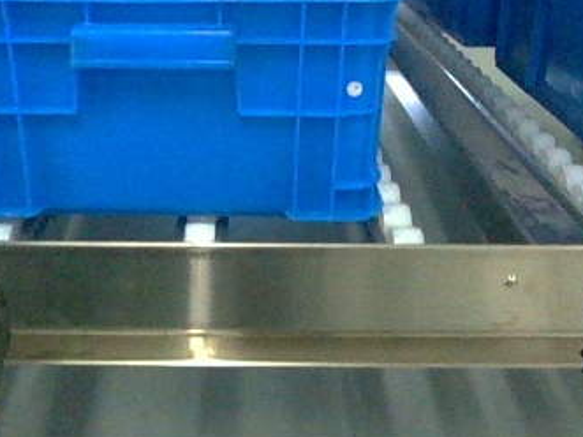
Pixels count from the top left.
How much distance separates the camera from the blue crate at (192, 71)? ~46.1 centimeters
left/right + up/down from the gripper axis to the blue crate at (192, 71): left: 3.8 centimeters, down: 11.3 centimeters
